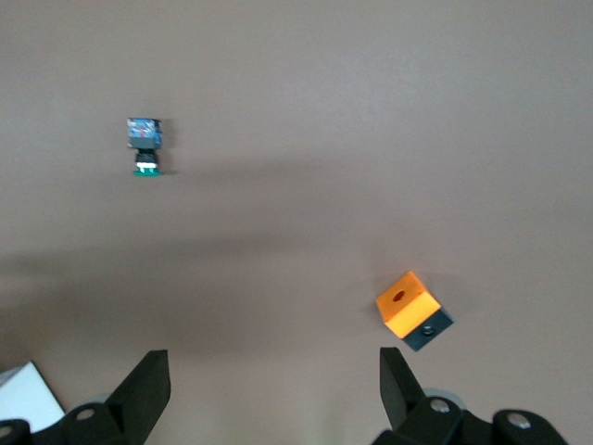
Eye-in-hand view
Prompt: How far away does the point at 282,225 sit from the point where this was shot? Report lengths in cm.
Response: 53.9 centimetres

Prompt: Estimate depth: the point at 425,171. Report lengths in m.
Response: 0.513 metres

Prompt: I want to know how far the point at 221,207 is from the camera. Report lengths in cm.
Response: 53.4 centimetres

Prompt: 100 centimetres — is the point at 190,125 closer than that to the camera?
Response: yes

